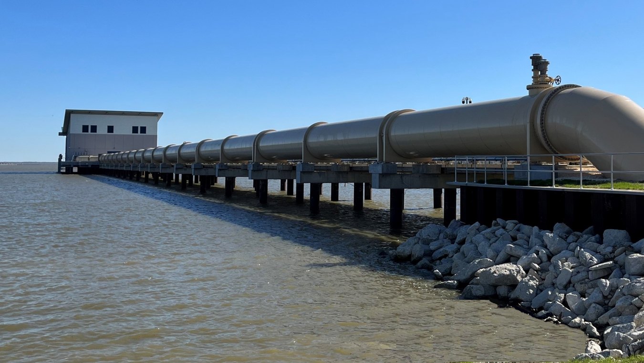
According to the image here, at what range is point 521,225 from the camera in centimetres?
1605

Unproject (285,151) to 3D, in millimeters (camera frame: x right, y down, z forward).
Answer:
(-2454, -2037, 37094)

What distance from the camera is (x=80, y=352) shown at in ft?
31.3

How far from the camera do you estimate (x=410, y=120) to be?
24703 millimetres

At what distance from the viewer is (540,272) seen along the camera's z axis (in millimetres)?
12797

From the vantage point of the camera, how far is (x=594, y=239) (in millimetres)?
13461

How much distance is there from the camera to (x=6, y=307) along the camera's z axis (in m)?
12.1

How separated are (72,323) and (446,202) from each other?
15.9 m

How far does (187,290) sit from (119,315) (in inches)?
90.8

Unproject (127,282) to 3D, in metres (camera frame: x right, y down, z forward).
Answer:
(-5.16, 2.67, 14.65)

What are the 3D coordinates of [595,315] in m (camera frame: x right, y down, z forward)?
(5.17, 2.54, 10.45)

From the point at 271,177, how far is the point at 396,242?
18.2m

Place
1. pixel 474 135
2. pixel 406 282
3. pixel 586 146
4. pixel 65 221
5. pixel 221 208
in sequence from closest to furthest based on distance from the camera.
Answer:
1. pixel 406 282
2. pixel 586 146
3. pixel 474 135
4. pixel 65 221
5. pixel 221 208

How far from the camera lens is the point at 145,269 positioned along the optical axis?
1639 cm

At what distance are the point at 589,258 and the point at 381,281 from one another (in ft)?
16.9

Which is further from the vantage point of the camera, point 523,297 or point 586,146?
point 586,146

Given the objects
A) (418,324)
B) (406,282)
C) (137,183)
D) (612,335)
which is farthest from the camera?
(137,183)

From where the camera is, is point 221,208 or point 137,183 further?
point 137,183

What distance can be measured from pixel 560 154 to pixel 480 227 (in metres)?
3.31

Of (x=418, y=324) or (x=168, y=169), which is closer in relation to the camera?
(x=418, y=324)

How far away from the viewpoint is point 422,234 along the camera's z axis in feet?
62.8

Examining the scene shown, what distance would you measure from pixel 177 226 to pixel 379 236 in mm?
10304

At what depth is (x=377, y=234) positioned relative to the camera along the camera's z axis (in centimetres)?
2398
